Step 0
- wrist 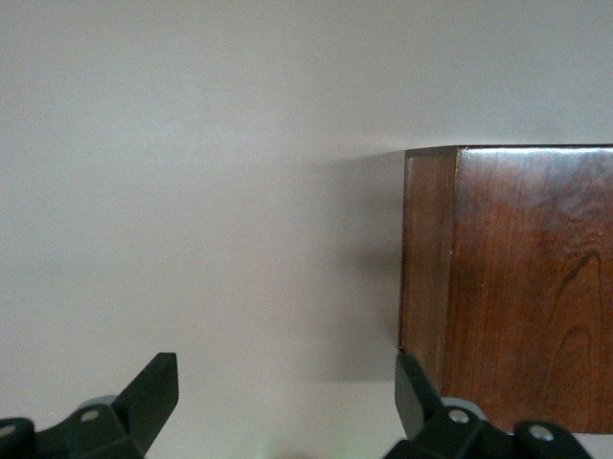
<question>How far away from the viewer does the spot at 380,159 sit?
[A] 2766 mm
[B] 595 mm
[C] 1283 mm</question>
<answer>[B] 595 mm</answer>
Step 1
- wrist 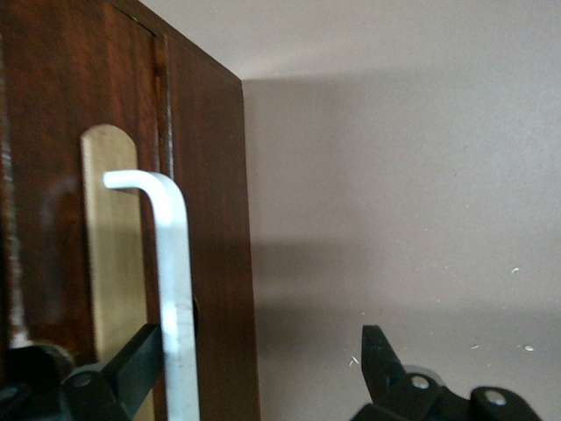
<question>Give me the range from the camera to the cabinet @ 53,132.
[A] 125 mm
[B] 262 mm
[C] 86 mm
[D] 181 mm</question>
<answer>[A] 125 mm</answer>
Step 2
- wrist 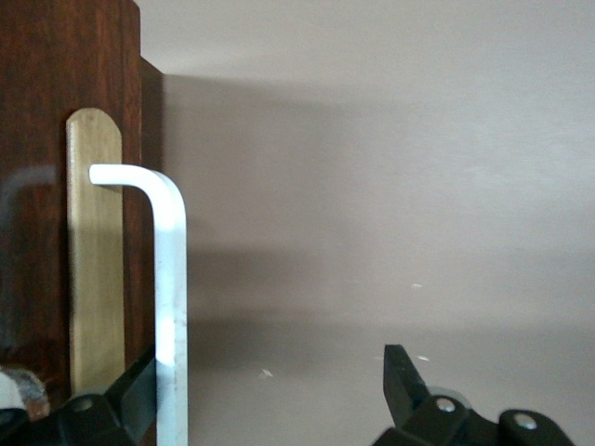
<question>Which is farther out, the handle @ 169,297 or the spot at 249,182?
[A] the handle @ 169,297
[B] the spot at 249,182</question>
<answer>[B] the spot at 249,182</answer>
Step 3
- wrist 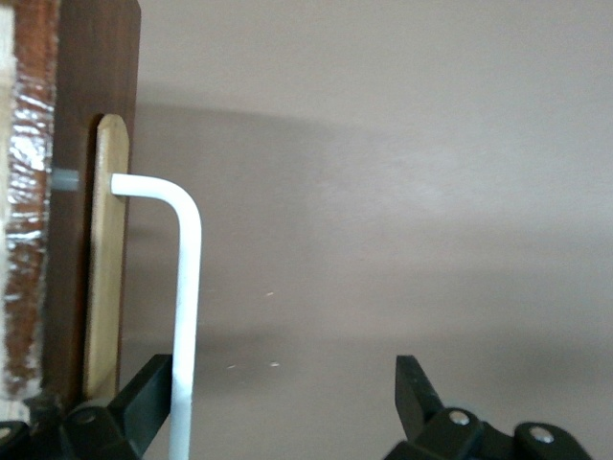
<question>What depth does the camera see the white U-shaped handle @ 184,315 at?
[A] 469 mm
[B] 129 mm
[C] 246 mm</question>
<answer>[B] 129 mm</answer>
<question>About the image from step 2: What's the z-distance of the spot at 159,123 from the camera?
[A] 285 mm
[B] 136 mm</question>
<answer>[A] 285 mm</answer>
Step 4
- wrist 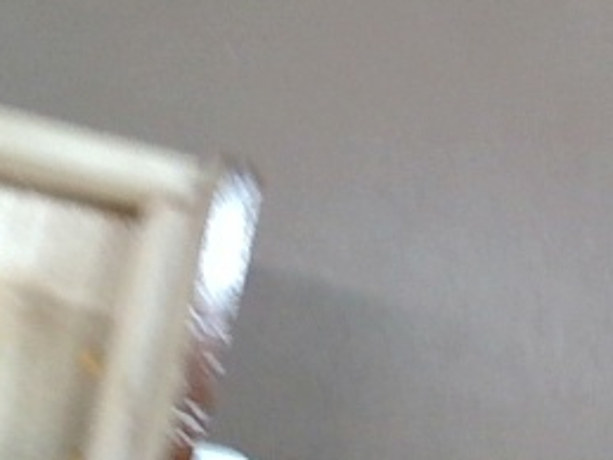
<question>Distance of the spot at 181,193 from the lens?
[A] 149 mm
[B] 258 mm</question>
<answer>[B] 258 mm</answer>
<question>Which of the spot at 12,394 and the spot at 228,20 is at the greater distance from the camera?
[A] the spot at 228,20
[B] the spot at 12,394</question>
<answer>[A] the spot at 228,20</answer>
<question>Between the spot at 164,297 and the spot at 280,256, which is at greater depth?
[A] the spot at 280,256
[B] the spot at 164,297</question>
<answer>[A] the spot at 280,256</answer>
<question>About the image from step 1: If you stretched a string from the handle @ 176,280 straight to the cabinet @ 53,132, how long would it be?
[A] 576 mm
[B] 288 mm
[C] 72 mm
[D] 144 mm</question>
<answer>[C] 72 mm</answer>
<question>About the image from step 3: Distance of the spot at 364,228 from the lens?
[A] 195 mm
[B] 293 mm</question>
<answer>[B] 293 mm</answer>
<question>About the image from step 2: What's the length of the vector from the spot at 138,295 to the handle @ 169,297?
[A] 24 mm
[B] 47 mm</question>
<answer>[B] 47 mm</answer>
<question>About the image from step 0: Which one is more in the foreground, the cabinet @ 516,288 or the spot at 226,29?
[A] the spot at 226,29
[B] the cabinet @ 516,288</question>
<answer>[B] the cabinet @ 516,288</answer>
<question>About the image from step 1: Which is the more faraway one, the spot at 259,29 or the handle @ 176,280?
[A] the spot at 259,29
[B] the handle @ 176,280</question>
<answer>[A] the spot at 259,29</answer>
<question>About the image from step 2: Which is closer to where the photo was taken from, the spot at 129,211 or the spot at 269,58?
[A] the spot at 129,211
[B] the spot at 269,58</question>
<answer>[A] the spot at 129,211</answer>
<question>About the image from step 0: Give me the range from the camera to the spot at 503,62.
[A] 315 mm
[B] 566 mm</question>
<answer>[B] 566 mm</answer>
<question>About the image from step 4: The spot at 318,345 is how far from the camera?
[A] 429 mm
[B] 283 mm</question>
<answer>[A] 429 mm</answer>
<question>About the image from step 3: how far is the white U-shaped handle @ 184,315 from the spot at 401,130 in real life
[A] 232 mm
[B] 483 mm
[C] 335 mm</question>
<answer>[A] 232 mm</answer>
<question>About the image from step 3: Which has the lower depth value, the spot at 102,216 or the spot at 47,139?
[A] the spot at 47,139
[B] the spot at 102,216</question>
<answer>[A] the spot at 47,139</answer>
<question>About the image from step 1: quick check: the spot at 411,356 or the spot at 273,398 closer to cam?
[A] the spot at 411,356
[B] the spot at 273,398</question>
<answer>[A] the spot at 411,356</answer>
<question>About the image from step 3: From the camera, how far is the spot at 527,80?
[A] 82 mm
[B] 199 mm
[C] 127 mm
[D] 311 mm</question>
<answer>[D] 311 mm</answer>
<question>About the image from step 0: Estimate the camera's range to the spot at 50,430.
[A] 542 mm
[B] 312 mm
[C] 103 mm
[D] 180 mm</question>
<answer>[C] 103 mm</answer>
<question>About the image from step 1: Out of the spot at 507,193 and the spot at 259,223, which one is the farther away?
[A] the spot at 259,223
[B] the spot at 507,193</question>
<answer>[A] the spot at 259,223</answer>
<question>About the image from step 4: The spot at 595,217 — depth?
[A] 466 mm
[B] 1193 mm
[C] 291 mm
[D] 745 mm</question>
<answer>[A] 466 mm</answer>
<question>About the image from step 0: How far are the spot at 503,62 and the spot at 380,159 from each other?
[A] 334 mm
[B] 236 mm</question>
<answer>[B] 236 mm</answer>
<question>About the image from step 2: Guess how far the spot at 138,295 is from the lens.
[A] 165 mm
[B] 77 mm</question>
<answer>[A] 165 mm</answer>
